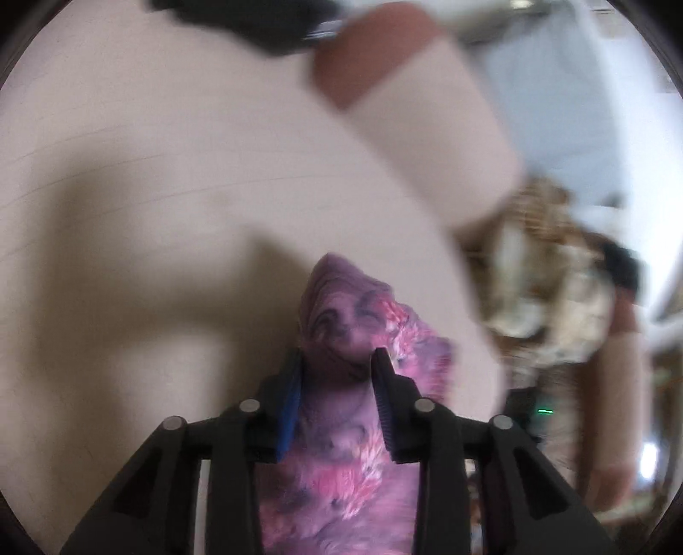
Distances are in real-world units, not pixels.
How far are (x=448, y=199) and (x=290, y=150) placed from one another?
0.309m

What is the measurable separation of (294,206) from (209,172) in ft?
0.278

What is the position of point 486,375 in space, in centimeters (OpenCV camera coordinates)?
(32.3, 19.4, 48.5)

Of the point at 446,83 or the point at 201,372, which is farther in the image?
the point at 446,83

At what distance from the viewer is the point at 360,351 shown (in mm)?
112

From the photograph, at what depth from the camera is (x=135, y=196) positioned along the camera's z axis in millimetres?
129

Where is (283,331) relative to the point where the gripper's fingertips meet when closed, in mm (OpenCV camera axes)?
(-41, 0, 63)

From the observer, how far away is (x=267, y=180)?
0.695 feet

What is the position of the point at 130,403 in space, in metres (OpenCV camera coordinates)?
(-0.121, 0.068, 0.106)

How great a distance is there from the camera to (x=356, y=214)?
293mm

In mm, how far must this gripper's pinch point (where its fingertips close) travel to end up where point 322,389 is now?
23

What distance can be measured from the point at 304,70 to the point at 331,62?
0.139ft

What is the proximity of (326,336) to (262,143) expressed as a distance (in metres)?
0.198

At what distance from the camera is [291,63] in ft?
0.866

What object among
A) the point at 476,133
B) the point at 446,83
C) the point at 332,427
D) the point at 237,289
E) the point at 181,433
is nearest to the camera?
the point at 181,433

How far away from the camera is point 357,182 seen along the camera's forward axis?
312 mm

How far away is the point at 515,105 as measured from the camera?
1.129ft

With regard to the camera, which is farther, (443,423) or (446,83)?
(446,83)

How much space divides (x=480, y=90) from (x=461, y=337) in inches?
17.21

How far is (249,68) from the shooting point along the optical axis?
21.0 cm

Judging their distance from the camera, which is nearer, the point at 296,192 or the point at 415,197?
the point at 296,192

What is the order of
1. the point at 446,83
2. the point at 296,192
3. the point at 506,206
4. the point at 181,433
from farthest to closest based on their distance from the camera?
the point at 506,206
the point at 446,83
the point at 296,192
the point at 181,433

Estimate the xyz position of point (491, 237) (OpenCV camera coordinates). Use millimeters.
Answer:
(306, -99, 458)

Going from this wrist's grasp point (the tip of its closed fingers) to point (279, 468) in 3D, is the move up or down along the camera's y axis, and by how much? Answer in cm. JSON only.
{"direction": "down", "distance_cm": 5.3}

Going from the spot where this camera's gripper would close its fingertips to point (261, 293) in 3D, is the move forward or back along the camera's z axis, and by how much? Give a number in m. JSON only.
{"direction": "forward", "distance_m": 0.057}

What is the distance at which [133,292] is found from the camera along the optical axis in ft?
0.405

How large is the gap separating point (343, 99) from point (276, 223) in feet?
0.798
